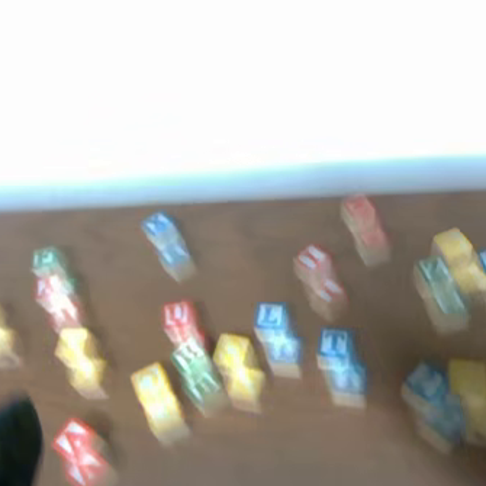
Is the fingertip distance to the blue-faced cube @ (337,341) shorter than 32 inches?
yes

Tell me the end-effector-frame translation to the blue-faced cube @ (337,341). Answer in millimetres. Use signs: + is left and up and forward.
-62, -184, 302

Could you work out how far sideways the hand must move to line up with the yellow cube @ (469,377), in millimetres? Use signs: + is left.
-172

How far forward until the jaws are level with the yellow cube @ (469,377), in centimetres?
26

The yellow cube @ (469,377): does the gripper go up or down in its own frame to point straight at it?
down

